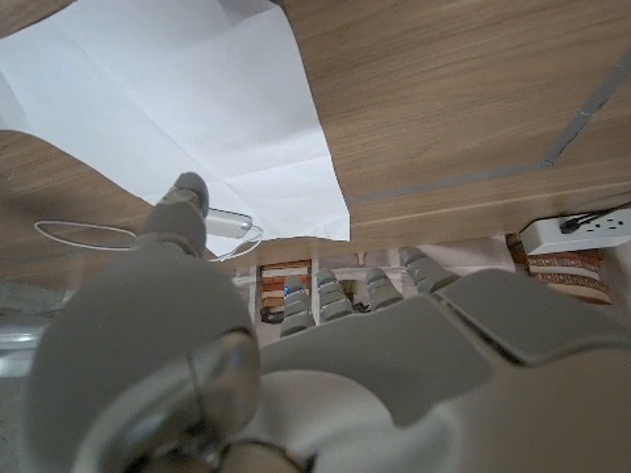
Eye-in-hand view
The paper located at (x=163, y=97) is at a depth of 0.25 m.
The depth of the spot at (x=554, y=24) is 0.23 m.
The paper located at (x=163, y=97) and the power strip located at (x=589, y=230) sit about 0.68 m from each other.
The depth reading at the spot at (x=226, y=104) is 0.27 m.
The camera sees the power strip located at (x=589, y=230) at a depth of 0.55 m.
